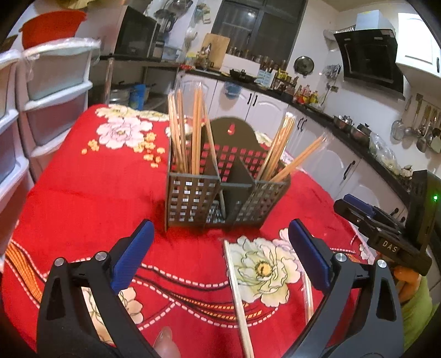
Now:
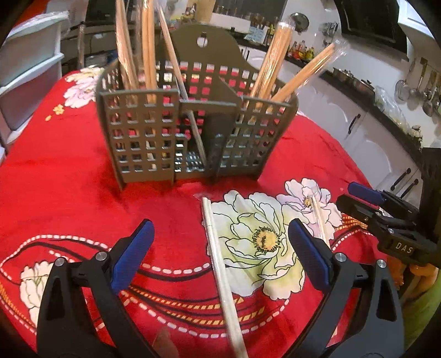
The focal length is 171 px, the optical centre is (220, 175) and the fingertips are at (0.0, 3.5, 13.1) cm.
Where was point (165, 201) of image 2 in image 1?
[198, 241]
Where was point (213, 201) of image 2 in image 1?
[230, 243]
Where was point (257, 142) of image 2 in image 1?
[262, 205]
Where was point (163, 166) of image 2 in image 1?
[198, 218]
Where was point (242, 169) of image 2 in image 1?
[250, 222]
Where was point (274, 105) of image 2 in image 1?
[275, 184]
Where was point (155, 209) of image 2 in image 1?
[191, 246]
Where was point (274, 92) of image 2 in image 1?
[276, 172]
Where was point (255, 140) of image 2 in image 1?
[261, 204]
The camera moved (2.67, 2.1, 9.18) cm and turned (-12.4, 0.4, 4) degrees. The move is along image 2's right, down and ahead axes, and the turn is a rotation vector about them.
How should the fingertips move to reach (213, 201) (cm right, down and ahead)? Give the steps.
In image 1: (230, 243)
Lens distortion: too large to triangulate
Depth ~ 17.8 cm
Right of the camera = (x - centre x) * depth / focal length = (213 - 220) * 17.8 / 171 = -0.7 cm
Down from the camera = (y - centre y) * depth / focal length = (201 - 175) * 17.8 / 171 = 2.7 cm
From the fingertips = (right, down, depth) - fingertips = (-0.7, 2.7, 17.8) - (0.0, 3.5, 13.1) = (-0.7, -0.8, 4.7) cm
Would the fingertips close on that exact spot? no
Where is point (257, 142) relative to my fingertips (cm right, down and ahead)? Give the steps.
In image 1: (262, 205)
Lens distortion: too large to triangulate
Depth ~ 17.9 cm
Right of the camera ~ 4.0 cm
Down from the camera ~ -3.6 cm
From the fingertips = (right, down, depth) - fingertips = (4.0, -3.6, 17.9) - (0.0, 3.5, 13.1) = (4.0, -7.1, 4.8) cm
Would the fingertips close on that exact spot? no
